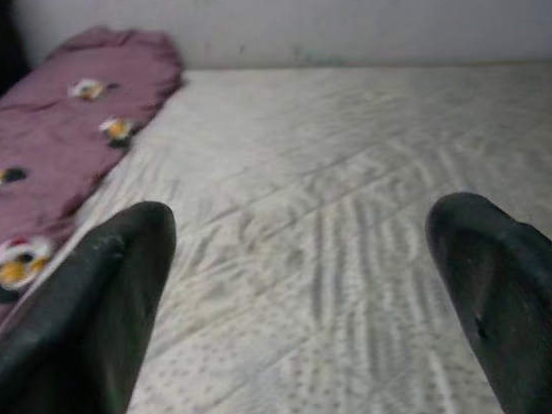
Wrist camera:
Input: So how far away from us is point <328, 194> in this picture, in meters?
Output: Looks like 0.748 m.
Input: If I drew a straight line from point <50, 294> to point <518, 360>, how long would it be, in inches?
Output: About 3.0 in apart.
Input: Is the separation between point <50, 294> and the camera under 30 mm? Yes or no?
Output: No.
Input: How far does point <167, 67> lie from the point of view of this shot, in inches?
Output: Close to 48.3 in.
